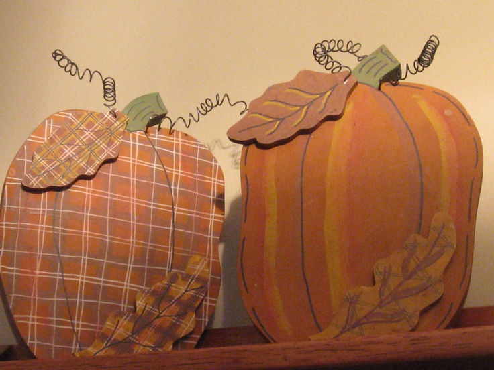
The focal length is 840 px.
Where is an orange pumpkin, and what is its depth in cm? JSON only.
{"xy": [351, 199], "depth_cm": 48.8}
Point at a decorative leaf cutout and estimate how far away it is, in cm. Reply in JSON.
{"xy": [399, 287], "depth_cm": 46.4}
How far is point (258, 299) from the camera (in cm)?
48.7
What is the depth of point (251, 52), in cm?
64.4
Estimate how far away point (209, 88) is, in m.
0.642
